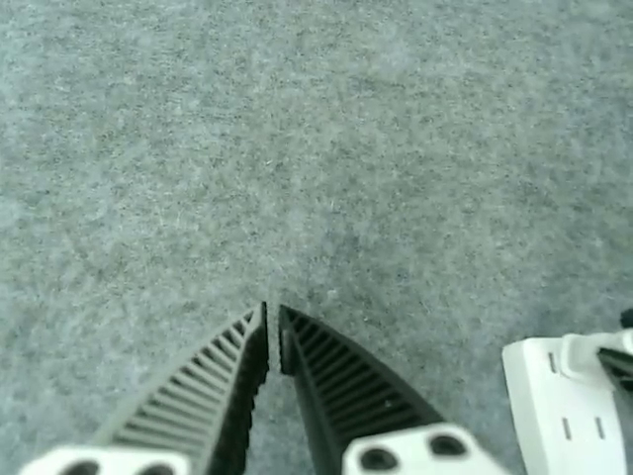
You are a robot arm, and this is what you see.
Query: how far the surface at (217, 84) from the white outlet socket block near (574, 406)
No need to be exact.
Result: 20 centimetres
Query: distance camera the white outlet socket block near (574, 406)
No need to be exact.
Result: 15 centimetres
Query: Along the viewing direction, how far away is the surface at (299, 192)? No need to be exact.
Result: 20 centimetres
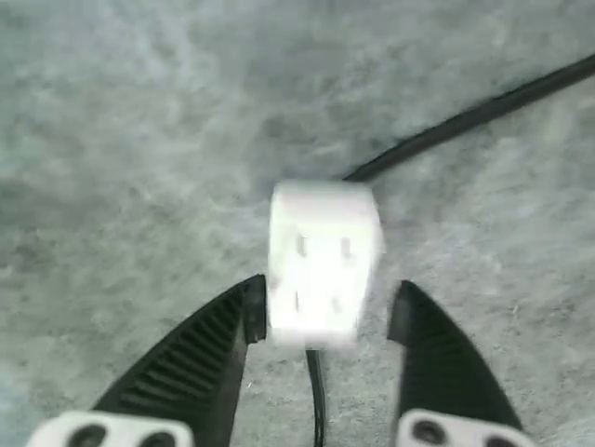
Query: how far the surface at (368, 85) from the surface at (280, 405)
No need to be exact.
Result: 15 centimetres
Query: distance camera the surface at (484, 180)
No need to be exact.
Result: 13 centimetres
Query: Along the viewing direction, how far away is the surface at (261, 412)? No need to be exact.
Result: 20 centimetres
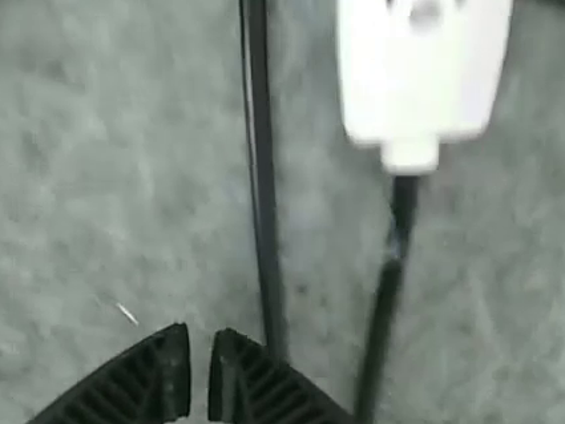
Query: how far the surface at (416, 347) from the white socket block near (427, 37)
No need to be exact.
Result: 8 centimetres
Query: distance camera the white socket block near (427, 37)
No need to be exact.
Result: 12 centimetres
Query: Along the viewing direction, how far away is the surface at (238, 96)? No need to be exact.
Result: 13 centimetres
